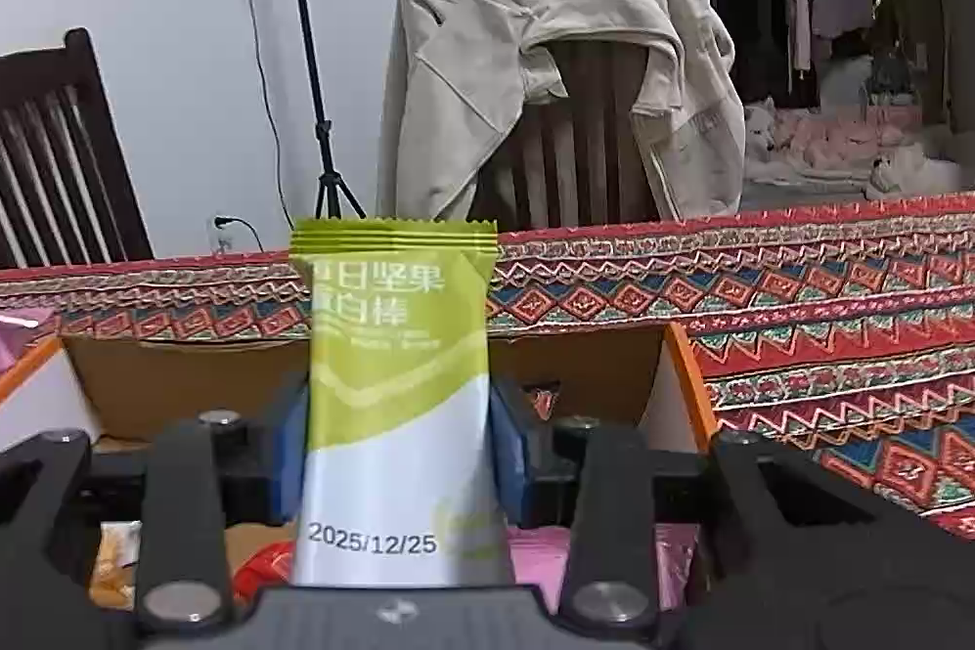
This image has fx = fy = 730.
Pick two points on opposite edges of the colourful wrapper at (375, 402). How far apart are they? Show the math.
Real span: about 3.2 cm
Endpoints: (310, 403), (487, 402)
Apparent span = sqrt((487 - 310)^2 + (403 - 402)^2) = 177 px
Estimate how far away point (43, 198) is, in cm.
95.6
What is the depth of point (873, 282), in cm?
42.8
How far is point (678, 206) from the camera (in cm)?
109.4
